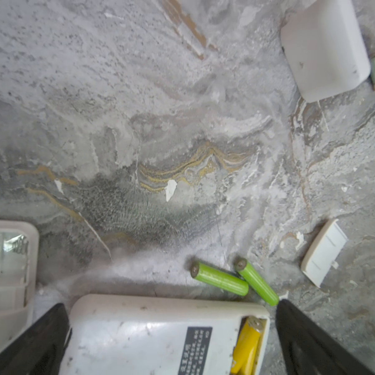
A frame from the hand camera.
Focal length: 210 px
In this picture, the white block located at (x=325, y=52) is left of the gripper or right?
Right.
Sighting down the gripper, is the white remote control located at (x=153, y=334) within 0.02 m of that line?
No.
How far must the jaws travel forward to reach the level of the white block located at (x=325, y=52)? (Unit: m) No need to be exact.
0.09 m.
